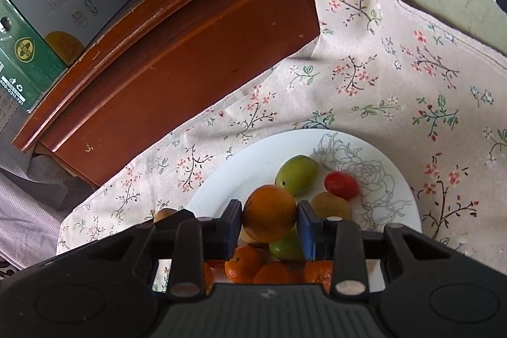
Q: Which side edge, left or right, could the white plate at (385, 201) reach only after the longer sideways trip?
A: left
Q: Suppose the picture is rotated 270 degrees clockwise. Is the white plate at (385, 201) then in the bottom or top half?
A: top
